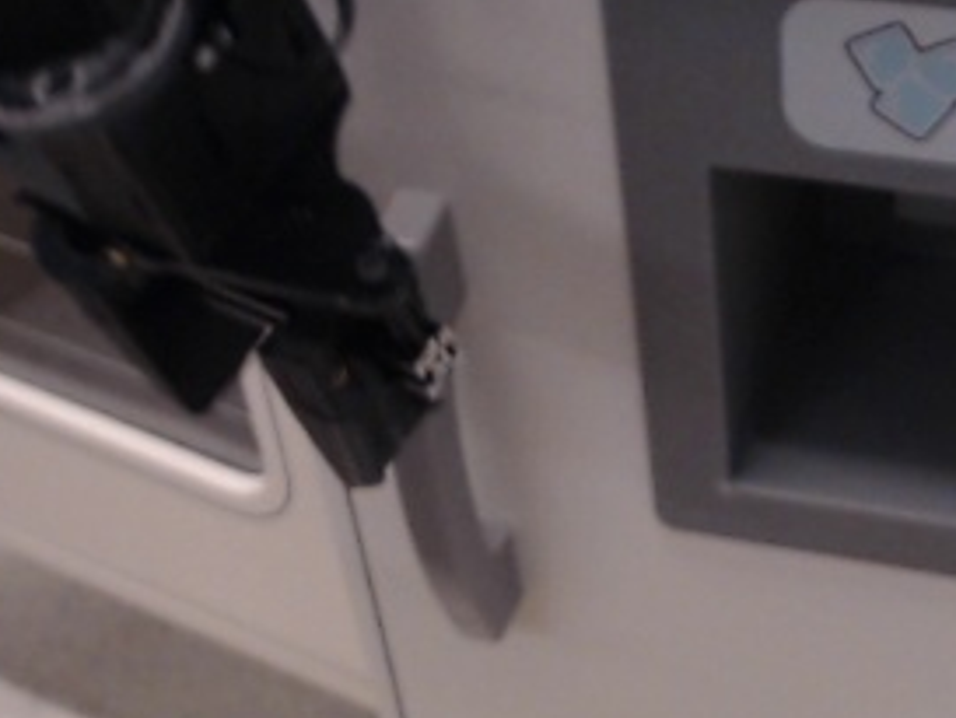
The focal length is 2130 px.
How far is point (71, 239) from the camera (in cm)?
40.4
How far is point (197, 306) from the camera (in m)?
0.43
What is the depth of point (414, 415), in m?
0.42
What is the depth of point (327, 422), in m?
0.40
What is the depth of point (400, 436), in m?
0.42
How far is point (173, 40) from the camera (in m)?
0.34
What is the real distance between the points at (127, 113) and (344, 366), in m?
0.06
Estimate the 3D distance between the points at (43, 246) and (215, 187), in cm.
5.6
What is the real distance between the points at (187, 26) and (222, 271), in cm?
4.6
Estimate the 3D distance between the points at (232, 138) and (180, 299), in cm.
6.6
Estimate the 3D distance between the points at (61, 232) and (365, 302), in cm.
8.0
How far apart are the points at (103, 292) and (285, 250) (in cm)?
5.4
